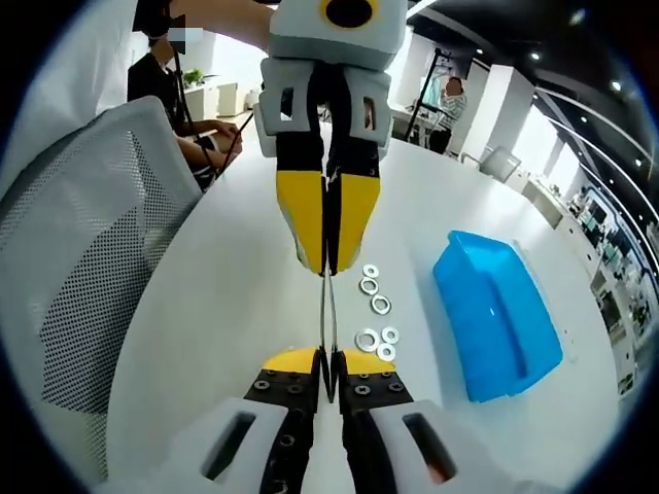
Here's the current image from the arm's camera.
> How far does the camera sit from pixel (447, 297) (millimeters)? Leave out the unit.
191
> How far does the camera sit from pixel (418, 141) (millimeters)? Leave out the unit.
1983
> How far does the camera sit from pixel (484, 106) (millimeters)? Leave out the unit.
2612
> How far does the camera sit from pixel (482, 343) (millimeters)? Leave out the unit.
133
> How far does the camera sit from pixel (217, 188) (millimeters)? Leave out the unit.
256
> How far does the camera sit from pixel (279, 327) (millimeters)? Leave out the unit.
151
